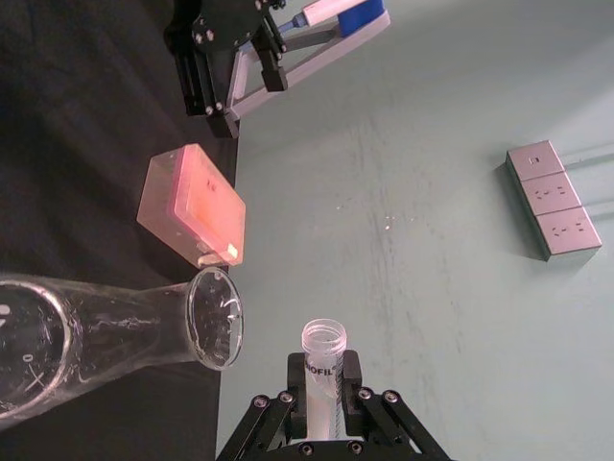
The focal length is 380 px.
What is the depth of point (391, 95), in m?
1.029
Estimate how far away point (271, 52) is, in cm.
29.8
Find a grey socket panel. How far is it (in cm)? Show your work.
Location: (546, 199)
Endpoints: (526, 212), (574, 193)
Apparent span = sqrt((574 - 526)^2 + (212 - 193)^2) = 52 px
Physical span ≈ 9.5 cm
Depth = focal length * physical span / apparent span = 380 * 9.5 / 52 = 69.4 cm
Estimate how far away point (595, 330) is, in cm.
63.8
